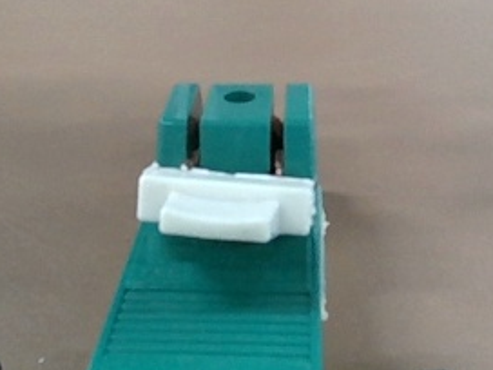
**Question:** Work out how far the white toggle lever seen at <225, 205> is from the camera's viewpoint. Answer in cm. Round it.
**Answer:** 16 cm

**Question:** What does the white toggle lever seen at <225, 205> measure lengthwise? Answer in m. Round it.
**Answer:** 0.04 m

